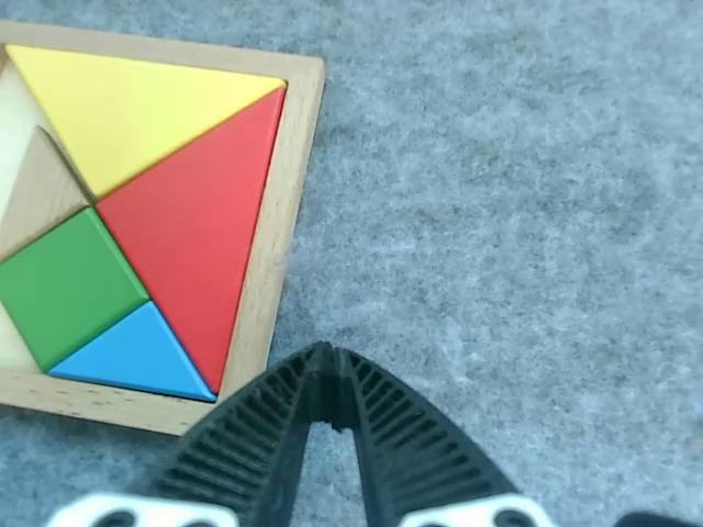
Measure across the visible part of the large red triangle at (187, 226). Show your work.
True size: about 4.6 cm
Endpoints: (97, 207), (251, 240)
Apparent size = sqrt((251 - 97)^2 + (240 - 207)^2) = 157 px
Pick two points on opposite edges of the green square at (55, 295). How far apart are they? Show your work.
True size: about 3.4 cm
Endpoints: (15, 322), (121, 253)
Apparent size = sqrt((121 - 15)^2 + (322 - 253)^2) = 126 px
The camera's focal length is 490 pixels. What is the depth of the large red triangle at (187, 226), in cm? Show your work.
Distance from the camera = focal length * true size / apparent size = 490 * 4.6 / 157 = 14.4 cm
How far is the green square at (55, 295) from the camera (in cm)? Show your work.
Distance from the camera = focal length * true size / apparent size = 490 * 3.4 / 126 = 13.2 cm
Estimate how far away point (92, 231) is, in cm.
14.4
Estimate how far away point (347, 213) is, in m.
0.153
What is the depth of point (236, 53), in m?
0.159
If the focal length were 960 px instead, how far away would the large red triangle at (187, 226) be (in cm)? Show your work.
Distance from the camera = focal length * true size / apparent size = 960 * 4.6 / 157 = 28.1 cm
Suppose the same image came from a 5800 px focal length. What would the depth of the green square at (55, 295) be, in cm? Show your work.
Distance from the camera = focal length * true size / apparent size = 5800 * 3.4 / 126 = 156.5 cm
